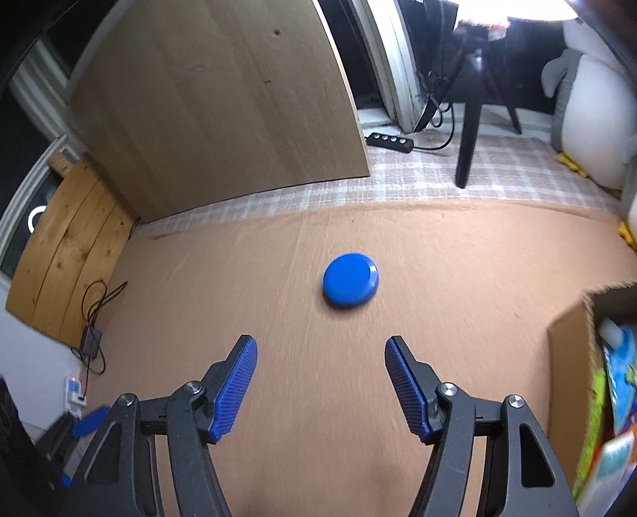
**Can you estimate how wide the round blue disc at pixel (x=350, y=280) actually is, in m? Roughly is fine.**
Something like 0.05 metres.

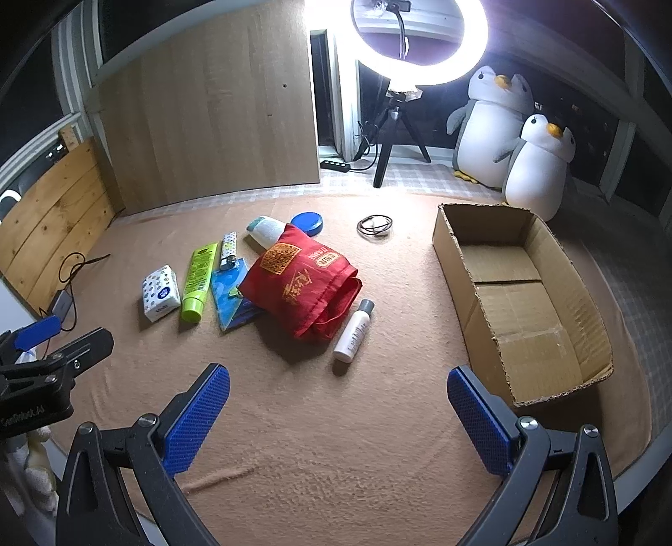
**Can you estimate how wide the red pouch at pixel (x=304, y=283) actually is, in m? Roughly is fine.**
Something like 0.11 metres.

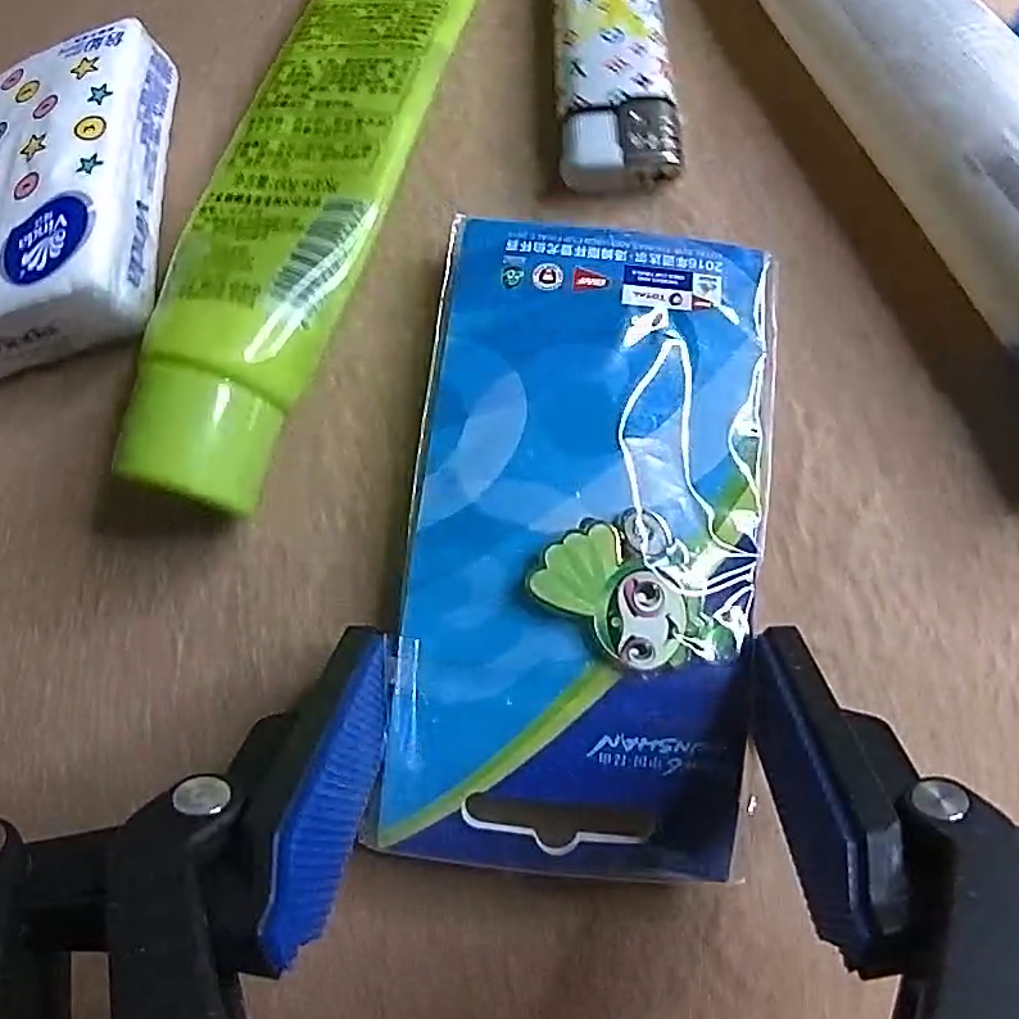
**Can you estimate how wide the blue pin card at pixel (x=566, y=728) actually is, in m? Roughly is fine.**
Something like 0.05 metres.

